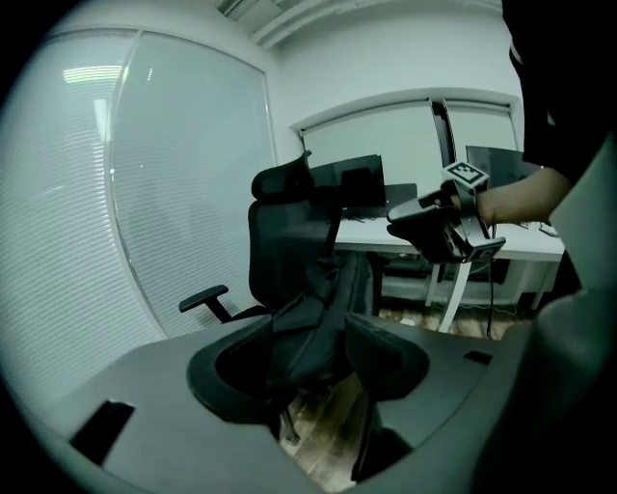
Depth-wise, the surface at (176, 283) or the surface at (221, 237): which comes first?
the surface at (176, 283)
What depth would a depth sensor at the camera report for the surface at (411, 240)?
about 23.3 centimeters
Which of the surface at (190, 325) and the surface at (251, 199) is at the greater distance from the camera?
the surface at (251, 199)
